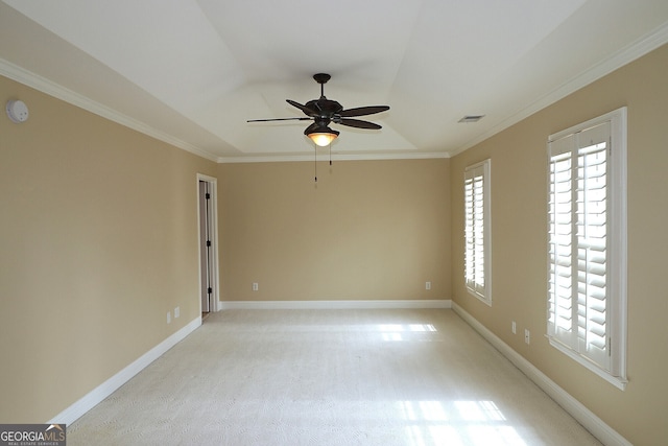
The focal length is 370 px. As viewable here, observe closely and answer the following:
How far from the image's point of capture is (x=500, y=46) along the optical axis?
2396mm

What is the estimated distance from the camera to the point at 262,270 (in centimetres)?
633

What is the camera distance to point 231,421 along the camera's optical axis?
288 cm

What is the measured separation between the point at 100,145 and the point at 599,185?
157 inches

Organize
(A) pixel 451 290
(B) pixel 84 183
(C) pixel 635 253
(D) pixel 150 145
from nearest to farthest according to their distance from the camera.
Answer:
(C) pixel 635 253 → (B) pixel 84 183 → (D) pixel 150 145 → (A) pixel 451 290

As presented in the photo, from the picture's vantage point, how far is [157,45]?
2.59 m

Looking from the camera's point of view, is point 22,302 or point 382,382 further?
point 382,382

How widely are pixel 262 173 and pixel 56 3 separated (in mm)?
4440

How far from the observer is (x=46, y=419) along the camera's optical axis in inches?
103

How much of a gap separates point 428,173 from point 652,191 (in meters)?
4.18

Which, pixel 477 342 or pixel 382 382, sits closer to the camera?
pixel 382 382

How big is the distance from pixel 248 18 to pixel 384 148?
3477 mm

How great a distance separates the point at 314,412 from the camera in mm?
3008

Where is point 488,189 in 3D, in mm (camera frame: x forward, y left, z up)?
(4445, -1874, 404)

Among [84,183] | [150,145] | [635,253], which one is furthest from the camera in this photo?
[150,145]

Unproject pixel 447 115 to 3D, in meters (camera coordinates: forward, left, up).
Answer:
(3.86, -1.19, 1.13)

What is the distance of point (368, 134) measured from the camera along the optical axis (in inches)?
224

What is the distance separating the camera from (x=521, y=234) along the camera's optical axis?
364cm

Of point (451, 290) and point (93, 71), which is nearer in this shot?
point (93, 71)

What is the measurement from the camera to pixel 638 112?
2182 mm

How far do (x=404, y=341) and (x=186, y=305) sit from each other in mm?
2975

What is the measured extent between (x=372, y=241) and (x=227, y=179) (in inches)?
107

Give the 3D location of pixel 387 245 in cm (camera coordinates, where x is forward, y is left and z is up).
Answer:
(624, -91, -39)
